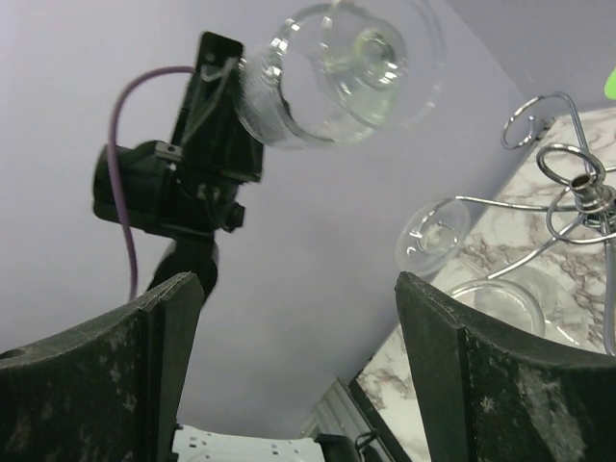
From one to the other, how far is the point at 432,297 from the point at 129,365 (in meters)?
0.08

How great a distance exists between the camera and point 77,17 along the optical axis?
23.10 inches

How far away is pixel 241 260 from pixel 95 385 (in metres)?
0.64

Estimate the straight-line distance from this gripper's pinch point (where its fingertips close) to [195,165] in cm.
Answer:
16.1

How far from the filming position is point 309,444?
510 mm

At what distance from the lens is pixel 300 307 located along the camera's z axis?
0.77 m

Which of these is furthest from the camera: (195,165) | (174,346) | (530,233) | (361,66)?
(530,233)

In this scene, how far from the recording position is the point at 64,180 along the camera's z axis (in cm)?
61.4

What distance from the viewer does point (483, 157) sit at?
32.46 inches

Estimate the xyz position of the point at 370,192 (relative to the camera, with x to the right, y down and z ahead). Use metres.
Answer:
(0.120, -0.082, 0.765)

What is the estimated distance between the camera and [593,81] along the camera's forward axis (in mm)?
685

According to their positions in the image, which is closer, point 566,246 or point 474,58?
point 566,246

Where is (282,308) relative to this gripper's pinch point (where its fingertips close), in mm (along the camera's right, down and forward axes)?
(-51, 130, 606)

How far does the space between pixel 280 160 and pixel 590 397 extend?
0.68 meters

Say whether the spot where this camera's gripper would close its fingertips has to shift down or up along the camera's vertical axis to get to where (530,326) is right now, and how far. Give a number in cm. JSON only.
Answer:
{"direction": "down", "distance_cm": 2.6}

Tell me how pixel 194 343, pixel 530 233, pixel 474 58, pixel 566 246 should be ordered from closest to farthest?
pixel 566 246
pixel 530 233
pixel 194 343
pixel 474 58

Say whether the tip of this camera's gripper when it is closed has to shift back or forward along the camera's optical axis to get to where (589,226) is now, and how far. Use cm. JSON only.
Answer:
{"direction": "forward", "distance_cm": 5.9}

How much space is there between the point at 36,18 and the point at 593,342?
3.000 feet

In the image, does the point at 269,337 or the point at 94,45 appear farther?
the point at 269,337

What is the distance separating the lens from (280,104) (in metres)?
0.18

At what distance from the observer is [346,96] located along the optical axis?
150mm

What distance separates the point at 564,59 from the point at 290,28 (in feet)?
2.46

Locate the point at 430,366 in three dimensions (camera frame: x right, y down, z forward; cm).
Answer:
(3.4, 3.7, 10.6)

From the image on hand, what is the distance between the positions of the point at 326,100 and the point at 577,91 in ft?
2.62

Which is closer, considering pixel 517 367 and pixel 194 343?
pixel 517 367

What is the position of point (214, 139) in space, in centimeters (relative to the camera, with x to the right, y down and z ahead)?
(-6.5, -6.4, 25.3)

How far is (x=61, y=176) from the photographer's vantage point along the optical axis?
0.61 metres
